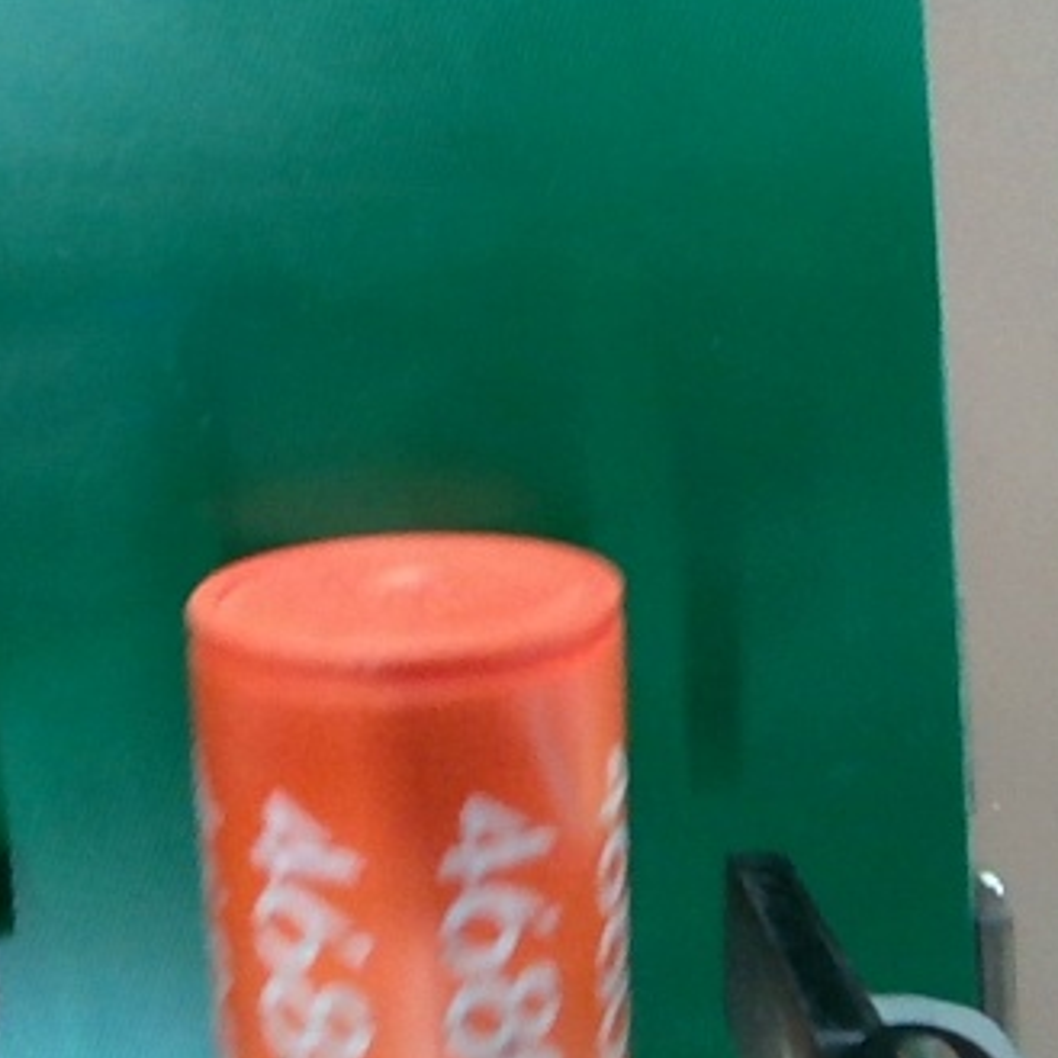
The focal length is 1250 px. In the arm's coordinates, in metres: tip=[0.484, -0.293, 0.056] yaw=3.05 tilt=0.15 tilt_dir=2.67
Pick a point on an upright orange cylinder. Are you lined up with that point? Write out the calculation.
Upright orange cylinder: at (410, 840)
Going straight down, the gripper lands at: (366, 887)
Error right in the picture ≈ 0.002 m
Error up in the picture ≈ 0.028 m
Picture right, in the arm's axes = (cos(yaw), sin(yaw)) = (cos(3.05), sin(3.05)) = (-0.996, 0.091)
Picture up, in the arm's axes = (-sin(yaw), cos(yaw)) = (-0.091, -0.996)
Move = error right × picture right + error up × picture up = 0.002 × (-0.996, 0.091) + 0.028 × (-0.091, -0.996) = (-0.005, -0.028) m
Goal = tip + move = (0.484, -0.293) + (-0.005, -0.028) = (0.479, -0.321) m
Distance to move = √((-0.005)² + (-0.028)²) = 0.028 m
Lined up (within 0.02 m)? 0.028 ≥ 0.02, so no
